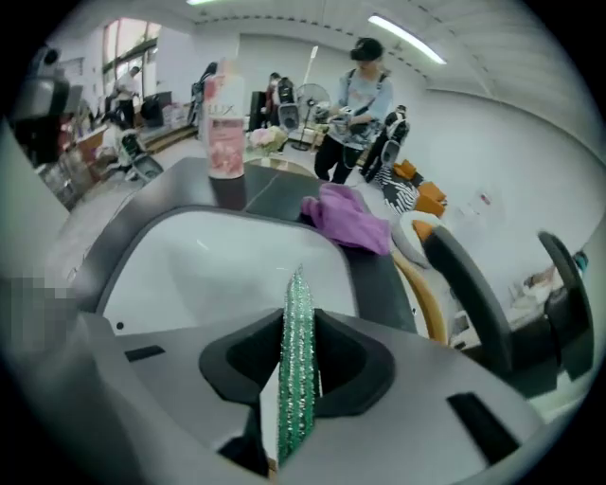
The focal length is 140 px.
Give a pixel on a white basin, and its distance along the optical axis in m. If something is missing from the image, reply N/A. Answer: (218, 265), 0.157 m
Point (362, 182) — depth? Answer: 2.695 m.
